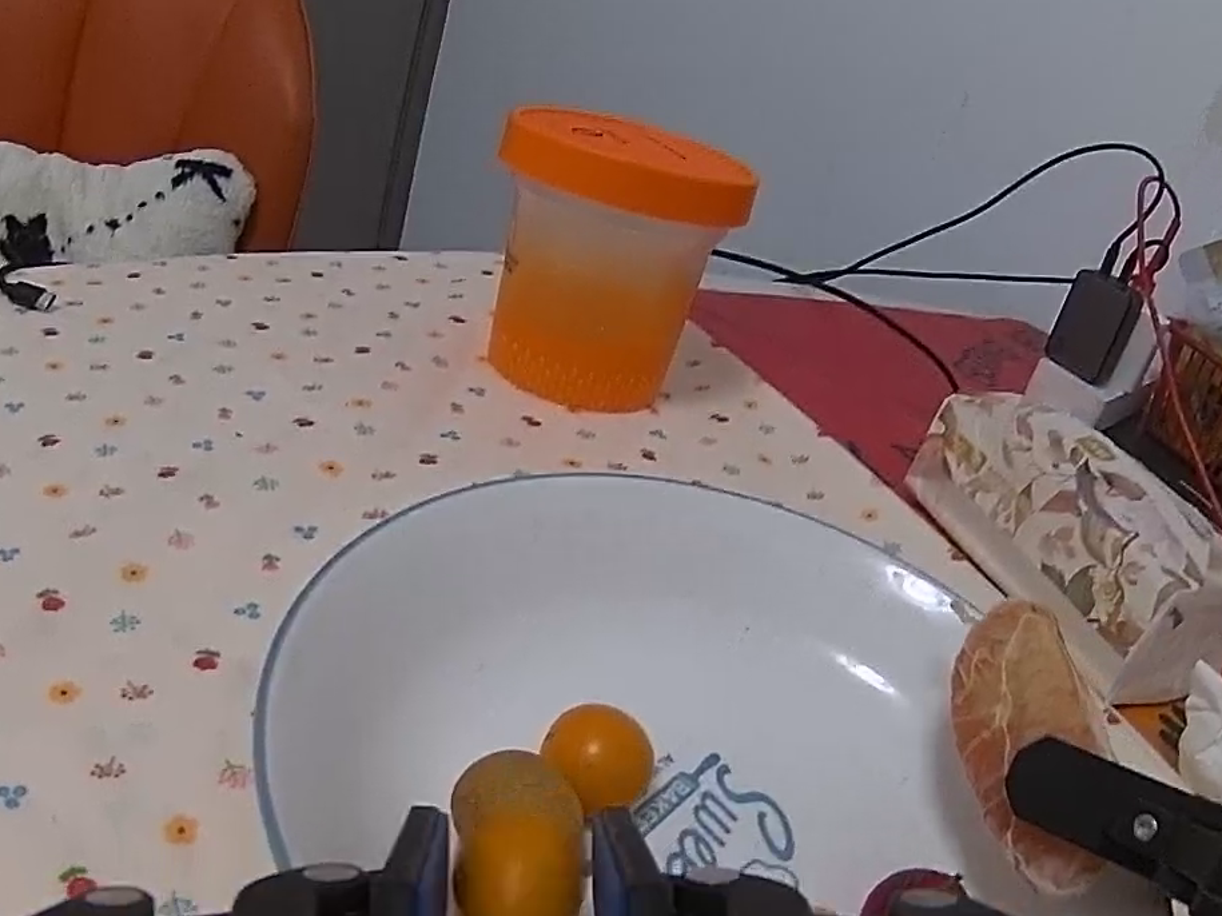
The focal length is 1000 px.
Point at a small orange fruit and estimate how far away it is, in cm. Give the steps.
Position in the image: (600, 749)
Endpoints: (568, 711), (635, 797)
Apparent size = sqrt((635 - 568)^2 + (797 - 711)^2) = 109 px
Physical size ≈ 2.3 cm
Depth = focal length * physical size / apparent size = 1000 * 2.3 / 109 = 21.1 cm
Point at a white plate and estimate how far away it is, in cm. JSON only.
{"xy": [777, 658], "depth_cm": 26.4}
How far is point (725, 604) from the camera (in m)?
0.268
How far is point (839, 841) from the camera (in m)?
0.226
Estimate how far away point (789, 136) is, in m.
0.990
